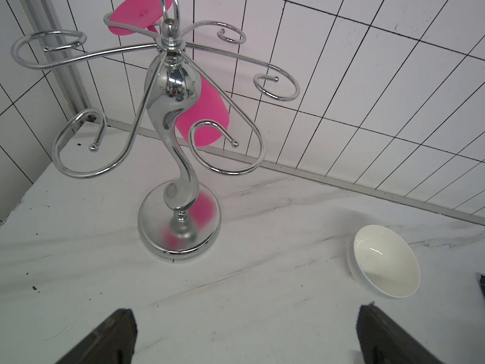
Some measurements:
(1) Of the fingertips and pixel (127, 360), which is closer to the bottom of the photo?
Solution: Pixel (127, 360) is nearer the bottom of the photo than the fingertips.
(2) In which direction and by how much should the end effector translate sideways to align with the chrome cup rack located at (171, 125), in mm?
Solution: The lateral shift required before the jaws line up with the chrome cup rack located at (171, 125) is 73 millimetres to the left.
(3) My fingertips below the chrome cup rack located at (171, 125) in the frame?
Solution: Yes.
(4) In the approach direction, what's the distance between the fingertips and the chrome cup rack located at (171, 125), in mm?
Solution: Only counting the approach direction, the chrome cup rack located at (171, 125) is forward of the fingertip plane by 195 millimetres.
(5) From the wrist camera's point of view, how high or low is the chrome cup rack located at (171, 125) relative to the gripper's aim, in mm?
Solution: To bring the jaws onto the chrome cup rack located at (171, 125) vertically in the wrist view, the gripper should travel 24 millimetres up.
